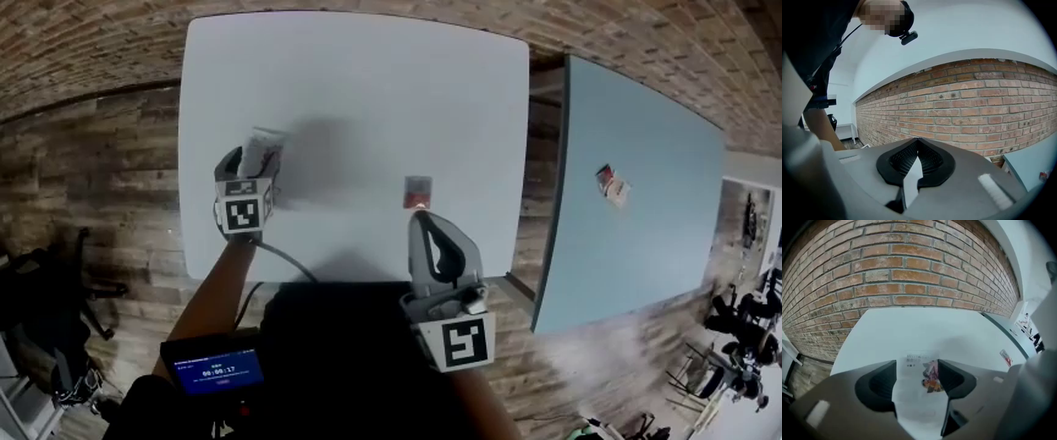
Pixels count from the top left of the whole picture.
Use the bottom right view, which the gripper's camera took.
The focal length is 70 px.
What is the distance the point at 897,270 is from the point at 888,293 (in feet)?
0.35

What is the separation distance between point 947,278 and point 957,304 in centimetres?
19.1

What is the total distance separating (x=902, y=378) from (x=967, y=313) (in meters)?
0.52

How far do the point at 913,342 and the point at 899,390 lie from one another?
4.24 inches

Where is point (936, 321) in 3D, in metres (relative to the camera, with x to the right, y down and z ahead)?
(0.072, -0.036, 0.270)

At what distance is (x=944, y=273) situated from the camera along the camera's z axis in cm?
27.2

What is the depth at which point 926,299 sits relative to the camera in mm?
345

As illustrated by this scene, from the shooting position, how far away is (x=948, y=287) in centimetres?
32.4

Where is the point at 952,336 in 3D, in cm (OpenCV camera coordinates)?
(10.8, 2.2, 20.9)

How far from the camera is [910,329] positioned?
0.21 meters

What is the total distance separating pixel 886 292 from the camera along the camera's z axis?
0.27m

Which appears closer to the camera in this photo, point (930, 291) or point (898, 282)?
point (898, 282)

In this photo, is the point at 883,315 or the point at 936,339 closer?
the point at 936,339

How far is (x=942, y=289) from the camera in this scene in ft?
1.07

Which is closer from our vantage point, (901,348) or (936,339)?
(901,348)

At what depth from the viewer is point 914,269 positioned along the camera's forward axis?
235 millimetres

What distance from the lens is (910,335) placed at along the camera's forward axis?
0.613 feet

